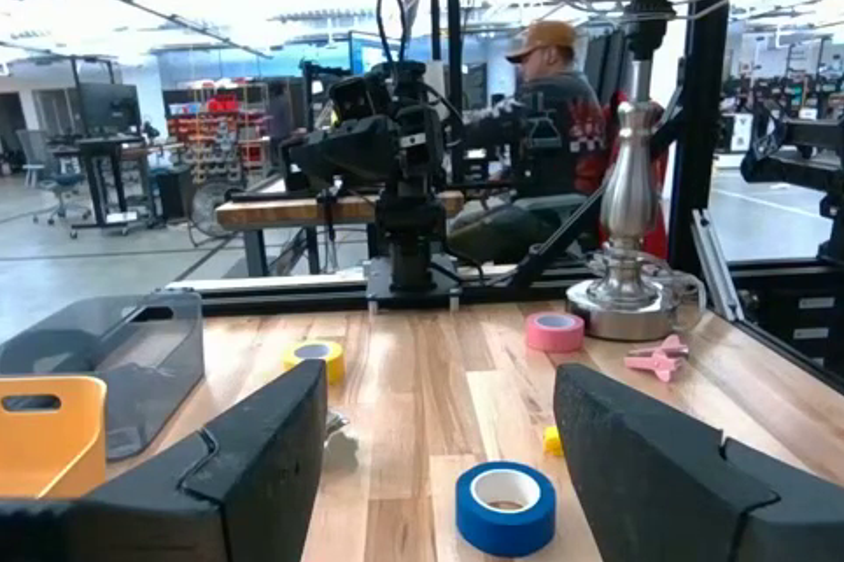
If the true camera distance of the pink roll at <554, 330> were mistakenly recorded as the distance of the blue tape roll at <506, 529>, would the recorded value for the blue tape roll at <506, 529> be too high or too low?

Too high

Taking x to grow rightward, would the offset dx = x_centre - x_object for the pink roll at <554, 330> be negative or positive?

Negative

